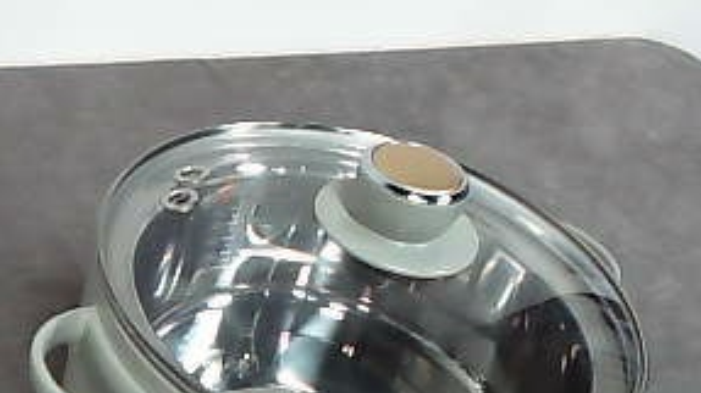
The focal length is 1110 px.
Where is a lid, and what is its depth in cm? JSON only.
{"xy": [384, 316], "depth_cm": 55.8}
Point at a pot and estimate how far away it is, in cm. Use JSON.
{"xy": [328, 333], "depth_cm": 57.5}
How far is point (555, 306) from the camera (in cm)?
52.3
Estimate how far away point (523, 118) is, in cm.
93.5
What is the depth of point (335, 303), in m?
0.558
